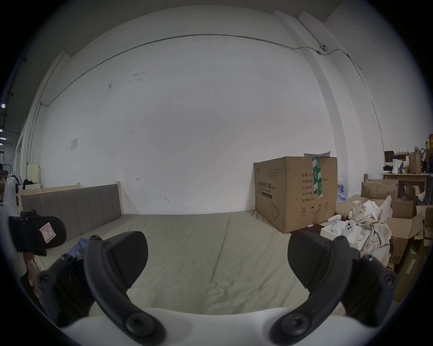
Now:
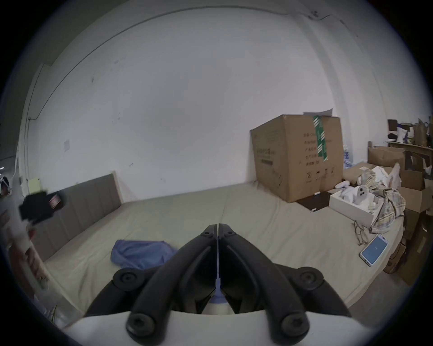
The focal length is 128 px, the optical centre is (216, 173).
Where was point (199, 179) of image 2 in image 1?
[201, 203]
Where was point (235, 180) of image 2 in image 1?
[234, 208]
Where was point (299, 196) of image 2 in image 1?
[294, 227]
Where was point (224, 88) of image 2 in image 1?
[234, 121]
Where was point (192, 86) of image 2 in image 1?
[205, 114]
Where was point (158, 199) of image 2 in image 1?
[160, 217]
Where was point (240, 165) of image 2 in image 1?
[241, 194]
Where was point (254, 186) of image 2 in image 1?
[253, 215]
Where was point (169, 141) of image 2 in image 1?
[177, 164]
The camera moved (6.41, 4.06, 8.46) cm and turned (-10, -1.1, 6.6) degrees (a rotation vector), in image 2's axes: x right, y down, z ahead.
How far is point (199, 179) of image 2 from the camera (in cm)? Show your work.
Same point in image 1: (201, 203)
Lens distortion: small
Corrected for the turn = (201, 203) rotated by (10, 1.1, -6.6) degrees = (206, 181)
Disparity in x = 206 - 199 = 7 px, too small to triangulate
Depth ≈ 123.2 cm
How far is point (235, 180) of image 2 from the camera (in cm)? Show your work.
Same point in image 1: (234, 208)
Lens distortion: small
Corrected for the turn = (234, 208) rotated by (10, 1.1, -6.6) degrees = (238, 183)
Disparity in x = 238 - 235 = 3 px, too small to triangulate
Depth ≈ 125.4 cm
